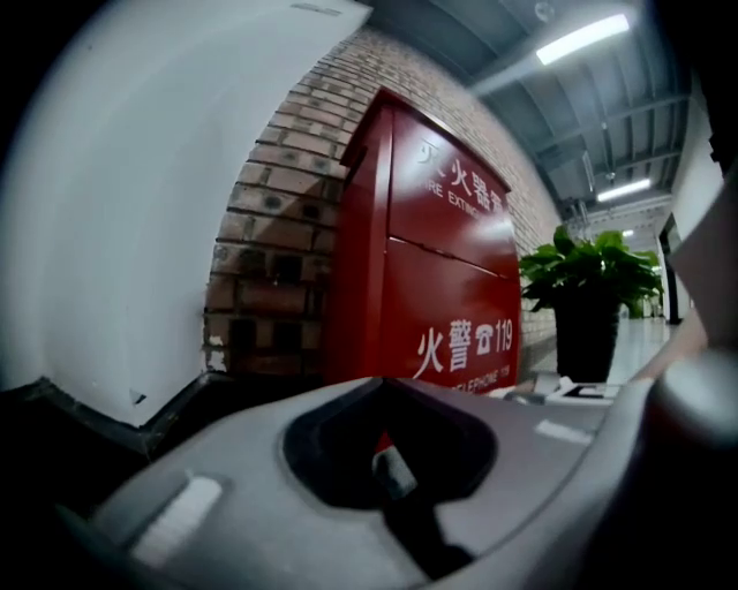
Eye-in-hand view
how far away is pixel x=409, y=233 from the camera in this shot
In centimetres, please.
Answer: It's about 16.4 centimetres away.
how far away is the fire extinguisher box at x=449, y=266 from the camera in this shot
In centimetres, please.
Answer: It's about 18.7 centimetres away.
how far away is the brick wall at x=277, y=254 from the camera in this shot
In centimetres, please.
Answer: It's about 28.1 centimetres away.
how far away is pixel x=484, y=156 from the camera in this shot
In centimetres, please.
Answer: It's about 72.9 centimetres away.
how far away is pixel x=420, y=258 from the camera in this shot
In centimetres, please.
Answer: It's about 16.7 centimetres away.
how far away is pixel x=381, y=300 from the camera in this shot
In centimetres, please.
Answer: It's about 14.3 centimetres away.
